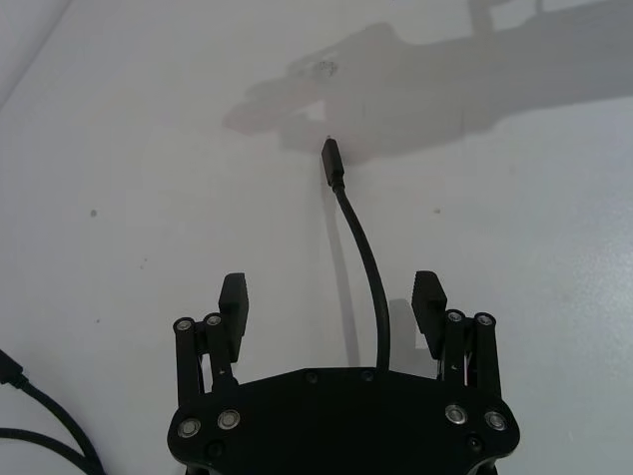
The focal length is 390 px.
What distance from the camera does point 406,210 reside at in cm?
22.8

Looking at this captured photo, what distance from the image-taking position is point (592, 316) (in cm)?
18.8

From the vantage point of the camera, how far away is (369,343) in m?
0.199

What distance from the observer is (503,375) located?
182 mm

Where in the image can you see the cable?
[364,248]

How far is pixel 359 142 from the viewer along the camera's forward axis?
25.5 centimetres

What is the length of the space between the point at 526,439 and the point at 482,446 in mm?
100

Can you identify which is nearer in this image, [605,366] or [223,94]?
[605,366]

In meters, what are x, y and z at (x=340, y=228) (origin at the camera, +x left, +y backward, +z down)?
(-0.014, -0.230, -0.006)

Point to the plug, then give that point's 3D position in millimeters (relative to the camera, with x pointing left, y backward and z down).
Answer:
(329, 161), at (-8, -235, -46)

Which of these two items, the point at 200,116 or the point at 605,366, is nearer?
the point at 605,366

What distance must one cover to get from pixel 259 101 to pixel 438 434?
0.829 ft

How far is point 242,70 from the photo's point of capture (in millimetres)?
305

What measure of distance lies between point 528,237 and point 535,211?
0.056 feet

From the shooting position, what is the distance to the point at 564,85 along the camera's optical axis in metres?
0.250

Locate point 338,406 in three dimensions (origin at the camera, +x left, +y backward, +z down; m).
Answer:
(-0.006, -0.102, 0.044)

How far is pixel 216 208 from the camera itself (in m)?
0.254

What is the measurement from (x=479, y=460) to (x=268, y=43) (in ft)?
1.031
